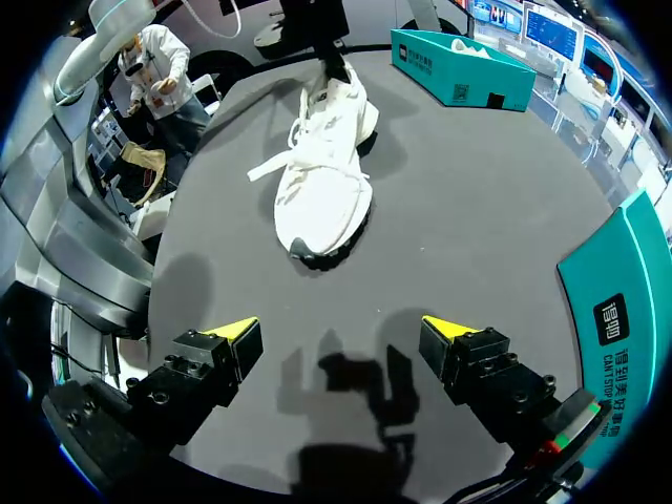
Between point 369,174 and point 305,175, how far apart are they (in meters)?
0.11

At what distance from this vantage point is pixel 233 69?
1.70 metres

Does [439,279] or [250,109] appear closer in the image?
[439,279]

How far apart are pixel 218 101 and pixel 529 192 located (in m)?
2.33

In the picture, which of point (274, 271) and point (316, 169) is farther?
point (274, 271)

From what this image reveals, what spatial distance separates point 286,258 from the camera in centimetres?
26.3

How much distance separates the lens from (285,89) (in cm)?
54.3

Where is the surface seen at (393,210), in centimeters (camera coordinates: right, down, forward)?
(6.7, -3.9, 27.6)

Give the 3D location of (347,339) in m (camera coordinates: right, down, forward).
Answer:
(0.006, 0.098, 0.208)

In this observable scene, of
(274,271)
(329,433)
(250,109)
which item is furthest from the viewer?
(250,109)

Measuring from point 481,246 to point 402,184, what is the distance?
0.446ft

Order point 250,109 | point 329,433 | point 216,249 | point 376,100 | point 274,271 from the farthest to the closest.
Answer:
point 250,109, point 376,100, point 216,249, point 274,271, point 329,433

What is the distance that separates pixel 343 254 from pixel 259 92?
2.121 ft

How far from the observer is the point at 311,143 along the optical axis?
9.47 inches

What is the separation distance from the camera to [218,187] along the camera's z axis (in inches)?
13.87

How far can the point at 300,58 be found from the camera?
6.020 feet

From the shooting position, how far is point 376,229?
265 mm

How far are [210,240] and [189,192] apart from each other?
161 mm

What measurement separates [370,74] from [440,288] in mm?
643

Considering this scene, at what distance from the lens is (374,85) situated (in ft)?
1.57

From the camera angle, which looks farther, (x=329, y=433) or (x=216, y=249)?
(x=216, y=249)

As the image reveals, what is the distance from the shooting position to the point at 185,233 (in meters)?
0.31

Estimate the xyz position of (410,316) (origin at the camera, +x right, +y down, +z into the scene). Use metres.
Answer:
(0.071, 0.076, 0.210)
